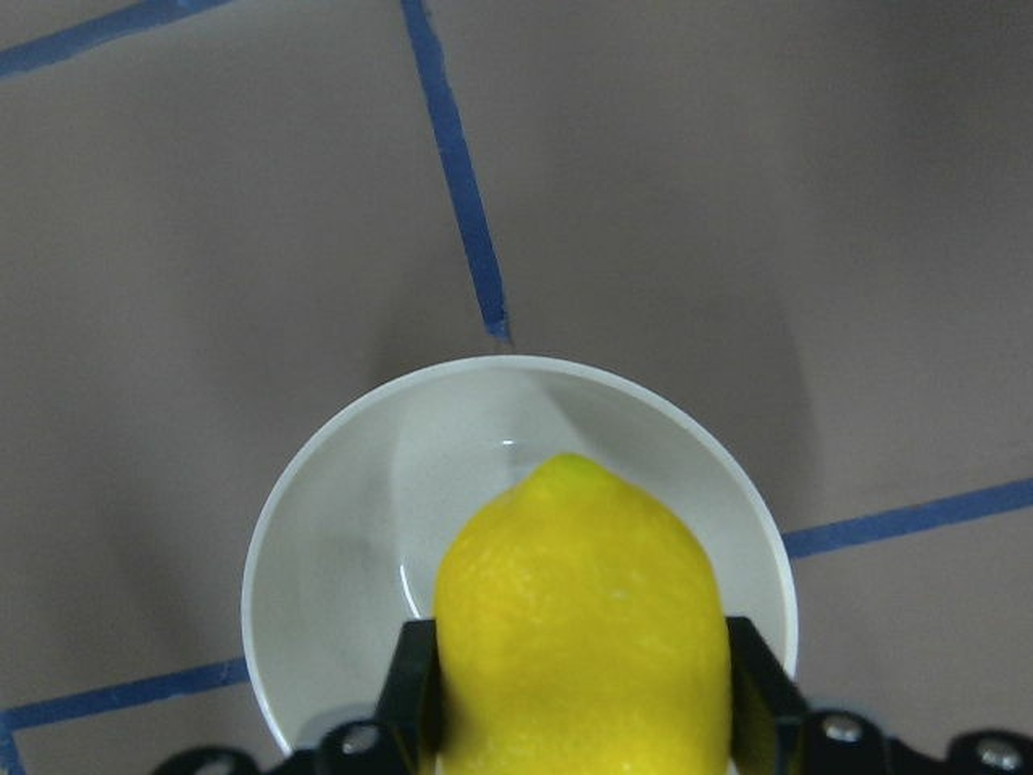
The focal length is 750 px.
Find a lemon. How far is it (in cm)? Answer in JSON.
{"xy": [583, 636], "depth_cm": 12.8}
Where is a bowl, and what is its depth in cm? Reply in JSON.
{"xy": [360, 520], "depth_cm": 25.2}
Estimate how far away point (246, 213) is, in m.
0.27
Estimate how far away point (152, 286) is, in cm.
27.5
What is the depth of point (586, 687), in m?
0.12
